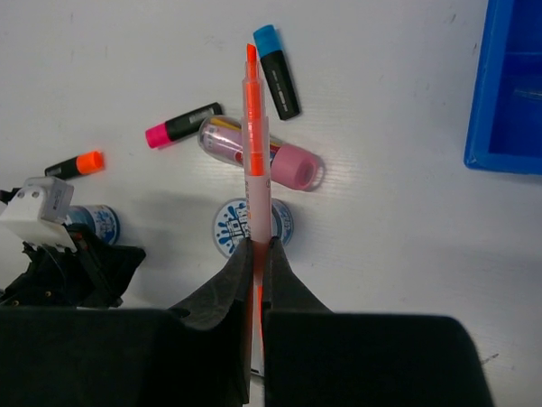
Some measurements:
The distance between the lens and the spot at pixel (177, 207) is 45.3 centimeters.
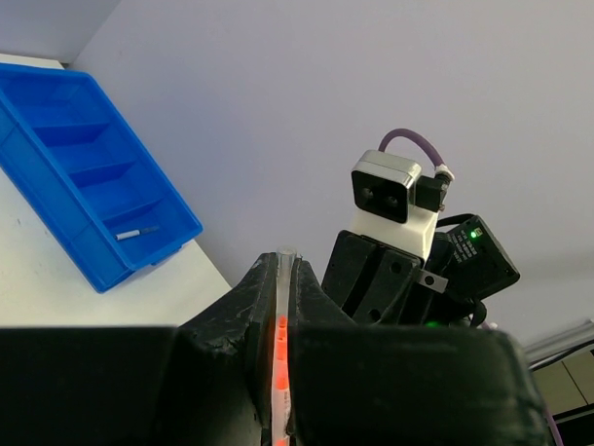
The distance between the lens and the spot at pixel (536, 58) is 59.0 centimeters.
